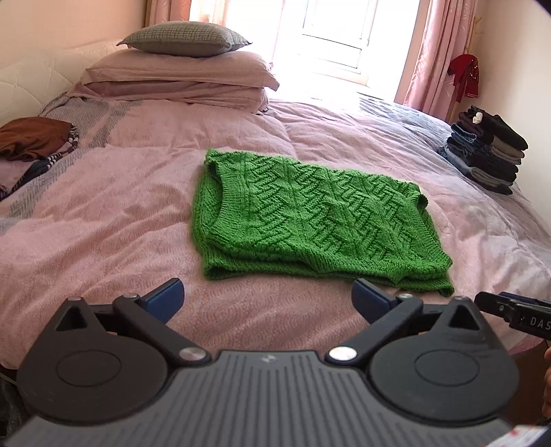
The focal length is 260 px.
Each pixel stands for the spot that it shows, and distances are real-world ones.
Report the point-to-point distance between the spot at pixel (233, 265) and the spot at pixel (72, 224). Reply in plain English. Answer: Best guess: 25.3 centimeters.
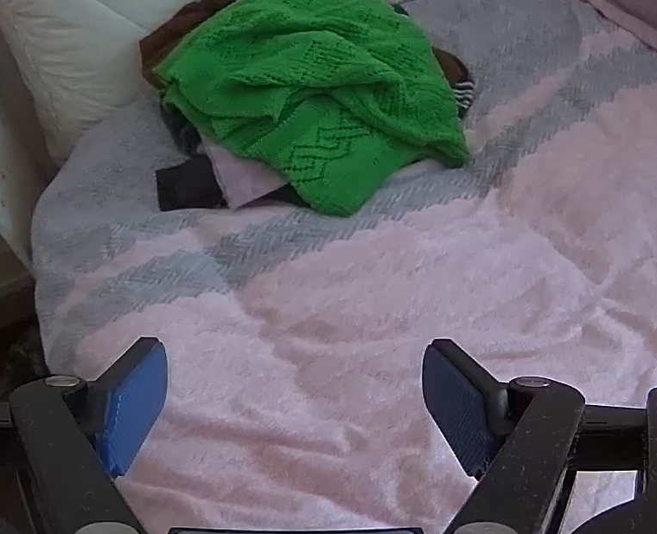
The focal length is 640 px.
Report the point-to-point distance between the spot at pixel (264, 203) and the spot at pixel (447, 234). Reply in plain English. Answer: Best guess: 19.0 centimeters.
